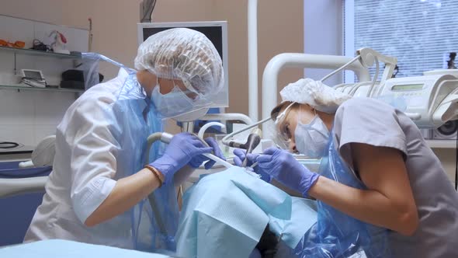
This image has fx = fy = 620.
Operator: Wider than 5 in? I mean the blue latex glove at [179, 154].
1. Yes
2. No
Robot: 2
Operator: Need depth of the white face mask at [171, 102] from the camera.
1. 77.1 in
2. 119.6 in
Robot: 1
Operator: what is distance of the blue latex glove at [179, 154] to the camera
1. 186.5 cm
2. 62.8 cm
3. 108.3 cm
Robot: 1
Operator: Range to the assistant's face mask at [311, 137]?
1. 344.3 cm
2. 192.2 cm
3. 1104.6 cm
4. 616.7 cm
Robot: 2
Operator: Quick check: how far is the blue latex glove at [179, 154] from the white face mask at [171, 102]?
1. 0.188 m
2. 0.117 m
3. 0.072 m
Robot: 1
